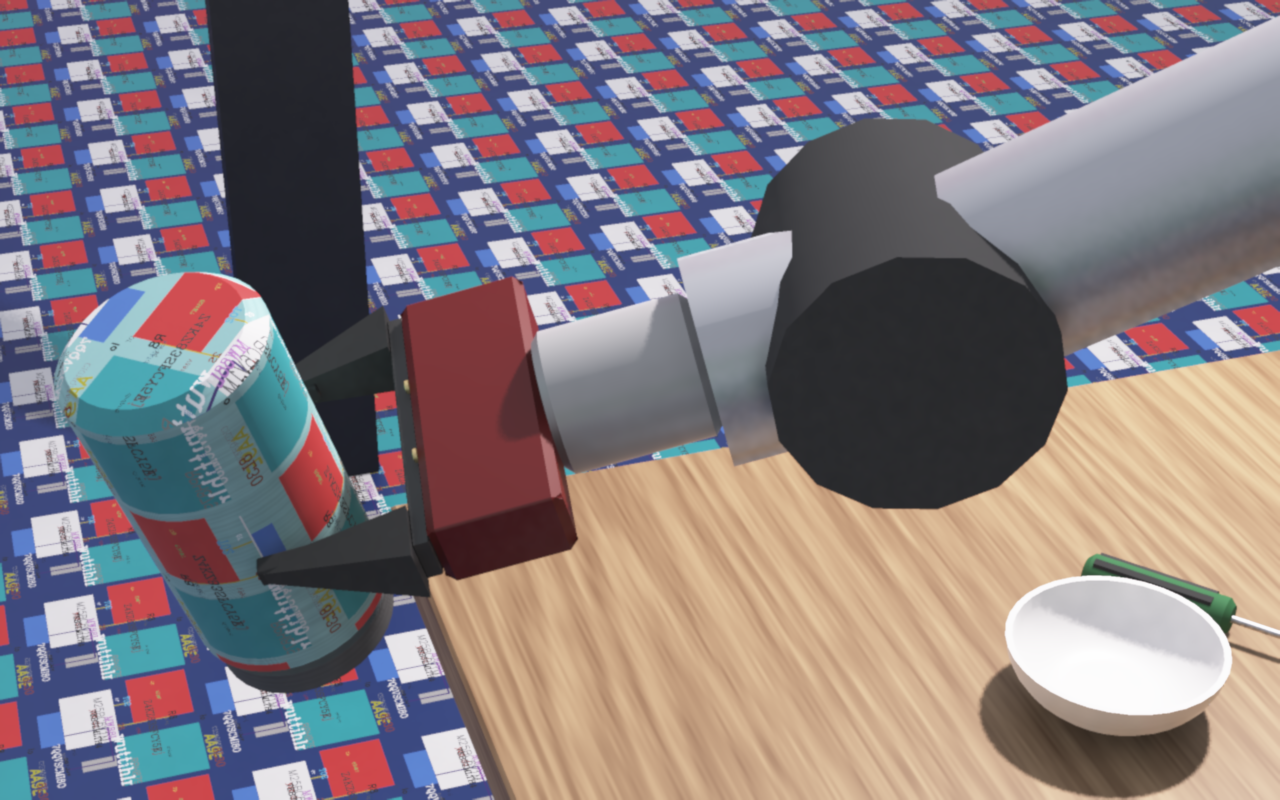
Q1. The jar seen at x=220, y=471 closer than 100 centimeters to the lens?
A1. Yes

Q2. Point x=1276, y=550 or point x=699, y=442: which one is nearer the camera? Tell me briefly.
A2. Going with point x=1276, y=550.

Q3. Estimate depth: the bowl seen at x=1117, y=654. Tell me briefly.
A3. Close to 101.0 centimeters.

Q4. How far is the jar seen at x=220, y=471 located from the bowl seen at x=1117, y=654? Answer in a sentence.
A4. My estimate is 50.0 centimeters.

